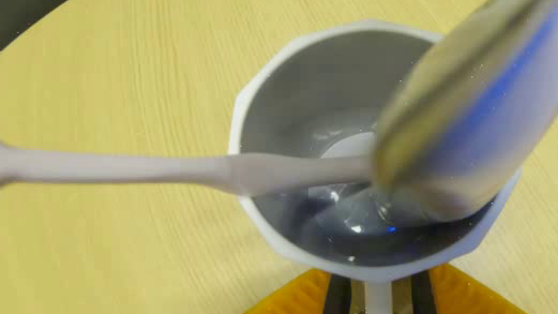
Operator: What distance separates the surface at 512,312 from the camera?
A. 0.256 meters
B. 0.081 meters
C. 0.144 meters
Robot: B
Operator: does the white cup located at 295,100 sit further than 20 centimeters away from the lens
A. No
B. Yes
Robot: A
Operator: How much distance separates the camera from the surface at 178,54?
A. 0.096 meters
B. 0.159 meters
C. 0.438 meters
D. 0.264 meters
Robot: D
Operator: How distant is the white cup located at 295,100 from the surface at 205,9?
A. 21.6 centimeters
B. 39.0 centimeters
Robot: A
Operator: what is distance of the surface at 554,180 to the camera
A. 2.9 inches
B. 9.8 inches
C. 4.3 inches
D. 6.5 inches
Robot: D
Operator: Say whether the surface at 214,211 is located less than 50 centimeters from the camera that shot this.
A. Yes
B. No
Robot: A
